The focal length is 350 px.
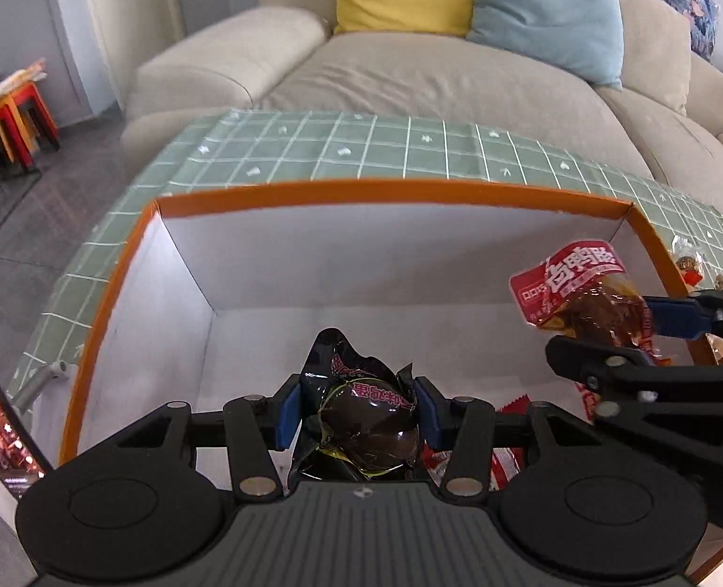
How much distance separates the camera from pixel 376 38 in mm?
686

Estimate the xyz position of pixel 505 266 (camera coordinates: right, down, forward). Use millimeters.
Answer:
(97, -18, 223)

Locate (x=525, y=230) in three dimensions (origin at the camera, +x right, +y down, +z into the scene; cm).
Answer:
(10.1, -3.9, 19.7)

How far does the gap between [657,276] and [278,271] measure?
0.239 m

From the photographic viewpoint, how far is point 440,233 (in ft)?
0.668

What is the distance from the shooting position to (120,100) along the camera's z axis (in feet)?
4.834

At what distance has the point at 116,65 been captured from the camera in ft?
4.437

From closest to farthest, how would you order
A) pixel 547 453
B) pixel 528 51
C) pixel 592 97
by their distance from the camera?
pixel 547 453 → pixel 592 97 → pixel 528 51

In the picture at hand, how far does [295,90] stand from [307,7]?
0.592 meters

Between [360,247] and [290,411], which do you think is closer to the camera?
[290,411]

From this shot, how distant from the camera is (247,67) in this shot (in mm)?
532

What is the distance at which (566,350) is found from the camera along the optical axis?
125 mm

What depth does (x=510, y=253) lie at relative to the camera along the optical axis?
0.213m

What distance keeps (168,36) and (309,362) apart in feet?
9.041

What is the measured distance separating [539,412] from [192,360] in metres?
0.211

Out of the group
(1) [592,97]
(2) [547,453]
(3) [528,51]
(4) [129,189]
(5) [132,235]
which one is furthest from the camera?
(3) [528,51]

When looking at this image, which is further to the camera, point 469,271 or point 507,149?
point 507,149

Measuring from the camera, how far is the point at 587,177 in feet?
1.247

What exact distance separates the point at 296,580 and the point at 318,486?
2.3cm

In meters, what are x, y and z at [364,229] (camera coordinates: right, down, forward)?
(0.002, -0.038, 0.203)

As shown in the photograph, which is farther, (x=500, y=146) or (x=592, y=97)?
(x=592, y=97)

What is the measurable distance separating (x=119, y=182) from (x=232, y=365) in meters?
1.358

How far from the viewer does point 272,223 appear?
0.196 metres
